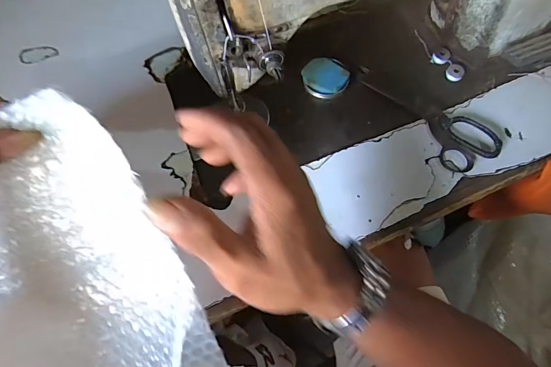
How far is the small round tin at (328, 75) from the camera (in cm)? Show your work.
Edges: (301, 77), (350, 77)
Real span: about 5.9 cm
Span in pixels = 350 - 301 = 49 px
Focal length: about 350 px
Depth = focal length * real span / span in pixels = 350 * 5.9 / 49 = 42.1 cm
